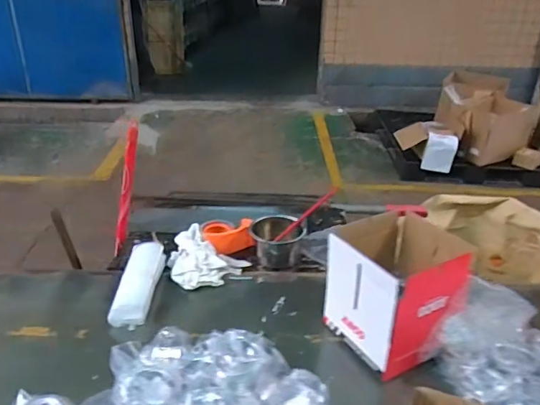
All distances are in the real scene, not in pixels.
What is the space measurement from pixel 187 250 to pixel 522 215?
3.325 feet

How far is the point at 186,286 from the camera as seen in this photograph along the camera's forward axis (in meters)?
0.985

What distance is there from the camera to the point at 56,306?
0.919 m

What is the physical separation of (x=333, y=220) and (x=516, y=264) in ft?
2.261

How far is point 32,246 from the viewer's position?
2021mm

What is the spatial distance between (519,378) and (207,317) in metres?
0.540

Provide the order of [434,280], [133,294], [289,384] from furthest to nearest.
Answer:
[133,294]
[434,280]
[289,384]

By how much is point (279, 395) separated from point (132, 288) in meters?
0.437

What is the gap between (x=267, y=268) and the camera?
3.580 ft

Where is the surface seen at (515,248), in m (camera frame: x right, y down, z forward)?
(0.798, 0.151, 1.511)

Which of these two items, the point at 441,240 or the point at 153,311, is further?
the point at 153,311

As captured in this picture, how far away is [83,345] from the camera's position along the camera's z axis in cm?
85.2

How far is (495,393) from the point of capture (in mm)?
712

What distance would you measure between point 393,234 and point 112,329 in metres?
0.567

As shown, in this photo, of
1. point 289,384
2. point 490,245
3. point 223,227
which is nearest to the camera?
point 289,384

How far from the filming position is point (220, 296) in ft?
3.122

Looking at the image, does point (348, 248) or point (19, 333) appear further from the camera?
point (19, 333)

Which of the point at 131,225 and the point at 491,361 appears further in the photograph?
the point at 131,225

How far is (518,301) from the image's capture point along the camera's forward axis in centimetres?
75.4

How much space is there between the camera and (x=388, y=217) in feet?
2.857

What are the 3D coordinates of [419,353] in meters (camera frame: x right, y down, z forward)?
(0.254, 0.257, 0.792)

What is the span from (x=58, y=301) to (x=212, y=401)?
506 millimetres

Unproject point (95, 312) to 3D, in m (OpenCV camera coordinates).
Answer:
(-0.343, 0.215, 0.917)
